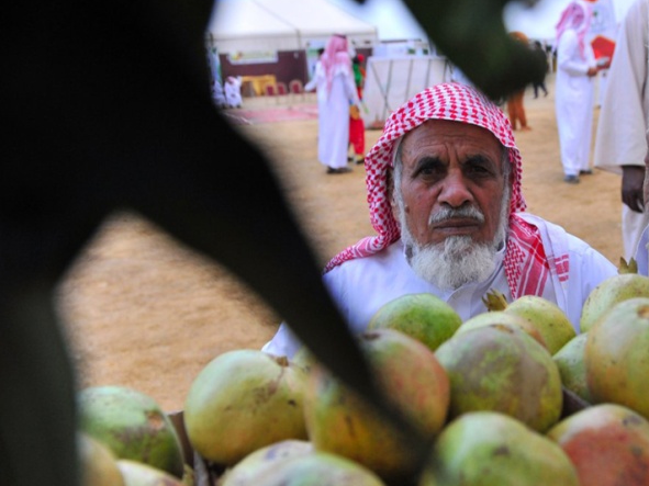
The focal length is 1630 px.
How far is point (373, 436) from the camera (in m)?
0.91
